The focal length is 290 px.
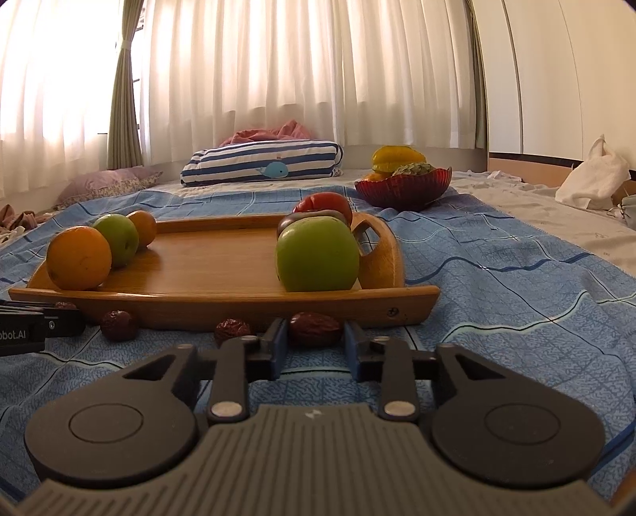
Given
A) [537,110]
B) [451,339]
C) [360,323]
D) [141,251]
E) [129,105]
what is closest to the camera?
[451,339]

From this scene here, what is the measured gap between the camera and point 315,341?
13.8cm

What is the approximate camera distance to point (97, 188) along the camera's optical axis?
43.67 inches

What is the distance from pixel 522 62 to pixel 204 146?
1.81m

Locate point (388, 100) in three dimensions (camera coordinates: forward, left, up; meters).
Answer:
(1.572, -0.444, 0.913)

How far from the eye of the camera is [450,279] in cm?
21.0

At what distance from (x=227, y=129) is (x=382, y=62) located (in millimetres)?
1031

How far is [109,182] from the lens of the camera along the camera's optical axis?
1215 mm

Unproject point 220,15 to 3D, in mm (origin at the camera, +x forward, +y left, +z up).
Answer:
(1385, 605, 1532)

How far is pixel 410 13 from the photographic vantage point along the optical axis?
134.6 cm

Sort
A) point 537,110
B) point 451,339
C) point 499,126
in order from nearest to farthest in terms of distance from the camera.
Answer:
point 451,339 → point 537,110 → point 499,126

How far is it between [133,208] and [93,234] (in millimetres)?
460

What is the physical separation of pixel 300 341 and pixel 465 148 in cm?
186.4

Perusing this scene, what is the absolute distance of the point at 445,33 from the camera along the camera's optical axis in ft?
4.50

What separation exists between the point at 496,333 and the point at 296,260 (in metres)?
0.13

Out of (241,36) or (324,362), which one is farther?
(241,36)

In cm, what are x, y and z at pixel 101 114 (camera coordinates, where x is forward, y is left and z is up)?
(136.1, 134.1, 87.2)

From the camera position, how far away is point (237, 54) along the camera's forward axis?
1.49m

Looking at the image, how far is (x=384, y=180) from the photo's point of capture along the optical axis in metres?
0.55

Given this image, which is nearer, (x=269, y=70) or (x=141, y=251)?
(x=141, y=251)

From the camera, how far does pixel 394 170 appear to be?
59.9 centimetres

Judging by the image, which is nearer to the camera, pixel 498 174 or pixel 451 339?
pixel 451 339

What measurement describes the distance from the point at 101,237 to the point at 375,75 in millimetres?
1768
